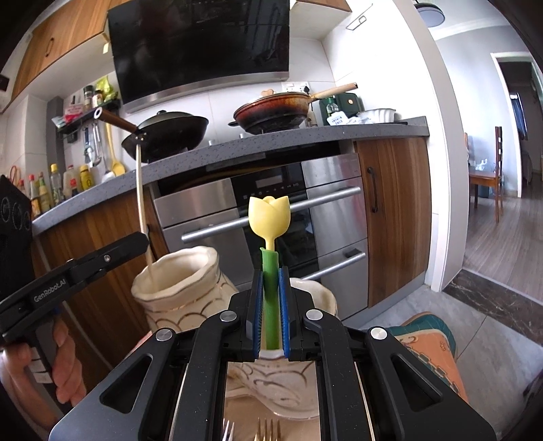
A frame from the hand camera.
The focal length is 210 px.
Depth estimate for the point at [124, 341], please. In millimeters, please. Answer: approx. 482 millimeters
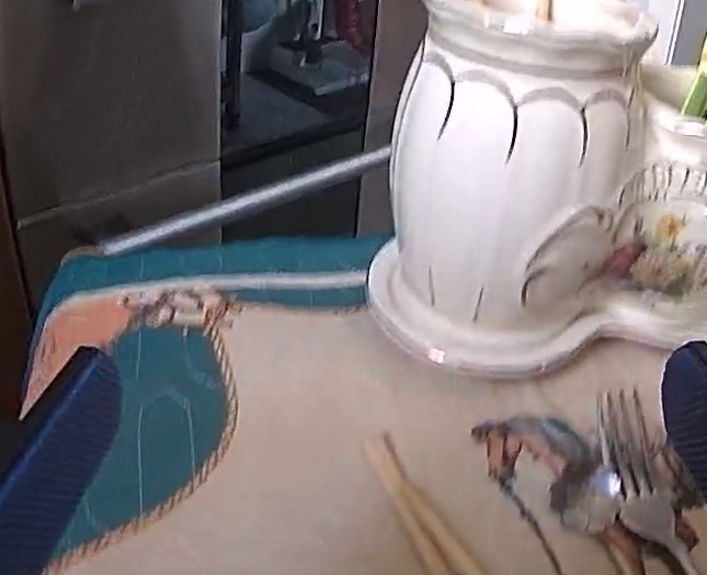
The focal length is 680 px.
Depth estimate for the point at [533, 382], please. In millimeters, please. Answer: approx. 277 millimeters
